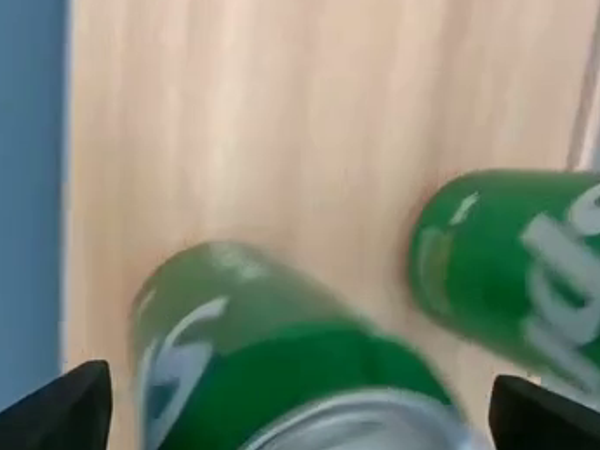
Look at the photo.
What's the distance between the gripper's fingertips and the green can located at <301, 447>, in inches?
Approximately 0.6in.
